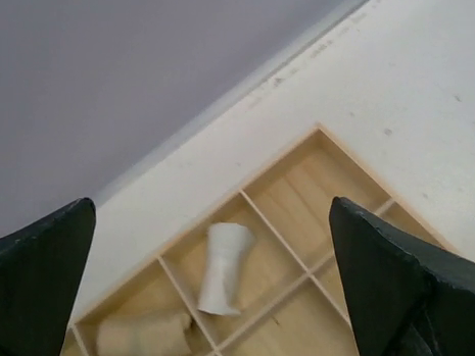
Prompt: To center the gripper on the light wooden grid tray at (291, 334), go left or right?
Response: right

Prompt: Would moving the gripper 7.4 cm in its pointing direction leave it still before the light wooden grid tray? Yes or no?
Response: no

